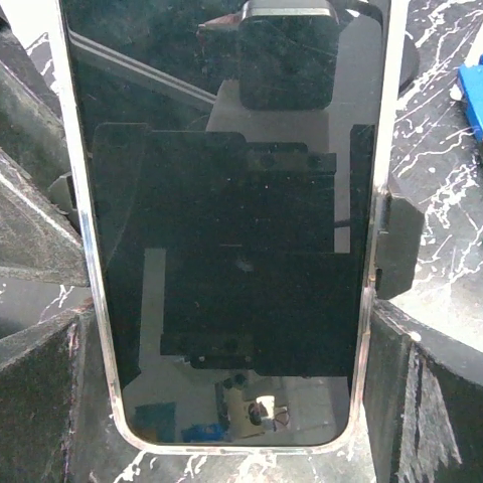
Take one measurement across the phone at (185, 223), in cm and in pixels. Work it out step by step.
Real size ≈ 7.3 cm
Edges: (81, 223), (376, 223)
Size in the image = 376 - 81 = 295 px
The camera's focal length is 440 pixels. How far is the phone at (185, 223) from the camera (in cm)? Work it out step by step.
Depth = focal length · real size / size in the image = 440 · 7.3 / 295 = 10.9 cm
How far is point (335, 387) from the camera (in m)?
0.13
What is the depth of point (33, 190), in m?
0.11
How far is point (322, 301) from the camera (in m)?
0.12
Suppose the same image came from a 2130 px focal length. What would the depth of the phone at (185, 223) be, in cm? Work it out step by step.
Depth = focal length · real size / size in the image = 2130 · 7.3 / 295 = 52.7 cm
